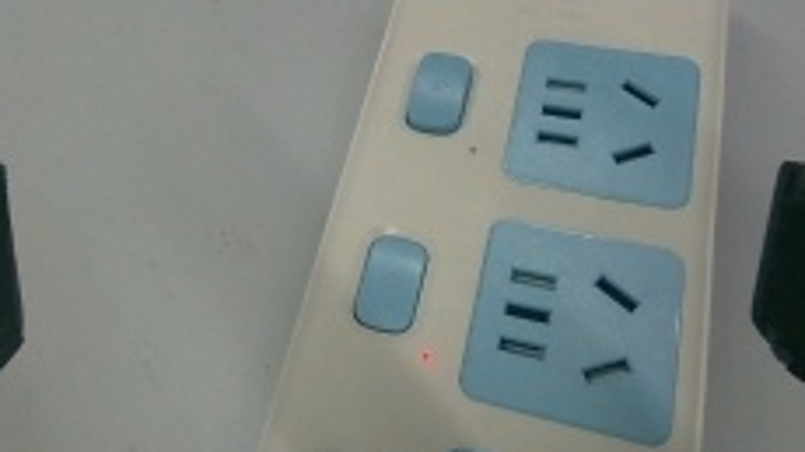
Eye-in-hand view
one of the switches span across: 1cm
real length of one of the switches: 2cm
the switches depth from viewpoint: 14cm
